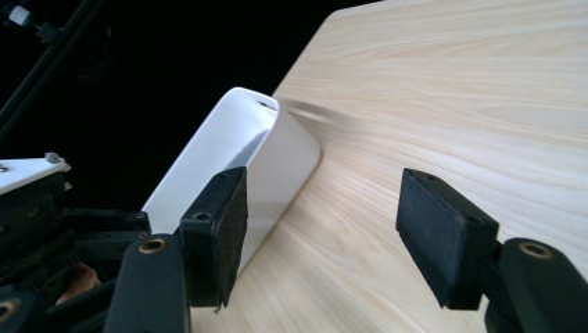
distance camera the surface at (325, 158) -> 39.7 cm.
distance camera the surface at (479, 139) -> 26.7 cm.
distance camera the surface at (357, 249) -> 29.8 cm.
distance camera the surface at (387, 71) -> 39.9 cm.
